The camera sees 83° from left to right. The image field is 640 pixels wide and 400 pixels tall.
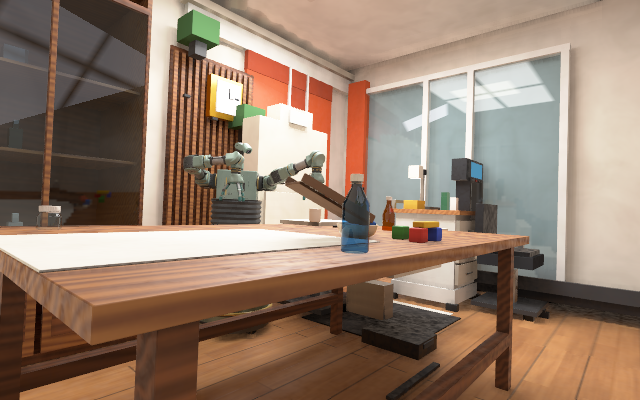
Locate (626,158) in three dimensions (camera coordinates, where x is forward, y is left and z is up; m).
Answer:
(3.366, -2.859, 0.387)

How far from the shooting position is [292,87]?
4.580m

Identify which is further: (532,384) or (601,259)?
(601,259)

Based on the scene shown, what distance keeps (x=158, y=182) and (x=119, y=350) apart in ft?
7.325

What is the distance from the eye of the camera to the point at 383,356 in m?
2.141

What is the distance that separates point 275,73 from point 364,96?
141.7 centimetres

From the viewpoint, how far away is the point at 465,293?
11.146ft

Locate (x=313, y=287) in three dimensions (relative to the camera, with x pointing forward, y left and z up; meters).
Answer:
(0.606, 0.011, -0.147)

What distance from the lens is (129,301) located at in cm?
38.4

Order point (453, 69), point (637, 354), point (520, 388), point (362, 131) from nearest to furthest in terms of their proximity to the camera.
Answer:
1. point (520, 388)
2. point (637, 354)
3. point (453, 69)
4. point (362, 131)

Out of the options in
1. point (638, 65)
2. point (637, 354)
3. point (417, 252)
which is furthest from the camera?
point (638, 65)

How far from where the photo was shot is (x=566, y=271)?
3633mm

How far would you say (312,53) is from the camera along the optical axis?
4986 millimetres

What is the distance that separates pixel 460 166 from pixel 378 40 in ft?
6.392

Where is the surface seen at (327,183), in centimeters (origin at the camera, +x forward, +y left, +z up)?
(512.6, -10.7, 23.4)

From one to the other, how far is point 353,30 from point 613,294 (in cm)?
368.8

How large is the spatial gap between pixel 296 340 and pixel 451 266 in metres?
1.638

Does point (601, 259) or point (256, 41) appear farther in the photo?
point (256, 41)

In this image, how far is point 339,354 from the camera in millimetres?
2148

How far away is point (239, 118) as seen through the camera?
3.700 meters

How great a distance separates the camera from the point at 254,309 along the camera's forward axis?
7.873 ft

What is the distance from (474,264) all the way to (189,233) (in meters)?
3.091

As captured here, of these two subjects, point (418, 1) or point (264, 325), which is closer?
point (264, 325)
